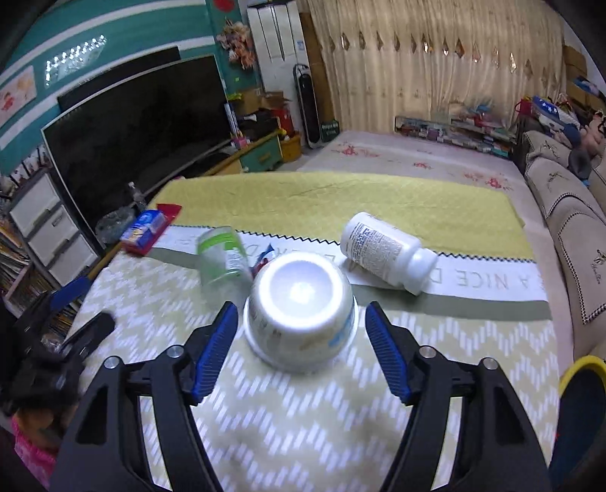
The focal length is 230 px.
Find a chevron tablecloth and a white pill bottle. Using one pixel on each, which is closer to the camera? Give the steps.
Chevron tablecloth: at (303, 416), depth ≈ 13.6 cm
White pill bottle: at (386, 251), depth ≈ 18.4 cm
Depths: 13.6 < 18.4
Answer: chevron tablecloth
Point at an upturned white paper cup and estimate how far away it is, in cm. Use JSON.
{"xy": [300, 314], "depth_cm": 13.8}
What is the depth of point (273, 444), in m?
0.121
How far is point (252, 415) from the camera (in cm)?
14.0
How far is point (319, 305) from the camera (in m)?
0.141
